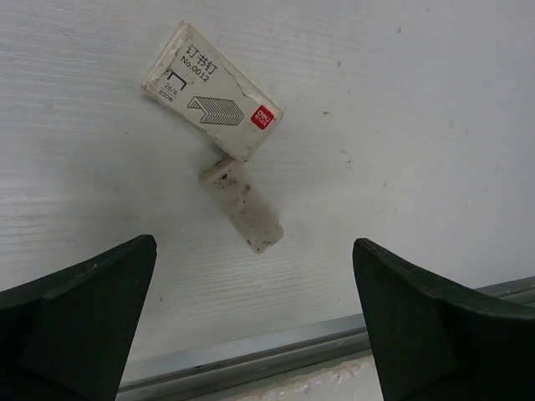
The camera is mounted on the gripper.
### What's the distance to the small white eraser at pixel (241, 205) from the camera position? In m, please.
0.163 m

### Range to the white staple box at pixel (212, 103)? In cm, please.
13.3 cm

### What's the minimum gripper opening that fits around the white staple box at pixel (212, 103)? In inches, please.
1.1 in

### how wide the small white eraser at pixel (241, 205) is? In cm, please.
2.0 cm

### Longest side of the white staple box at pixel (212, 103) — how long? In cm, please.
5.3 cm

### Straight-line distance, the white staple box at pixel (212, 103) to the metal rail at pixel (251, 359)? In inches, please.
7.8 in

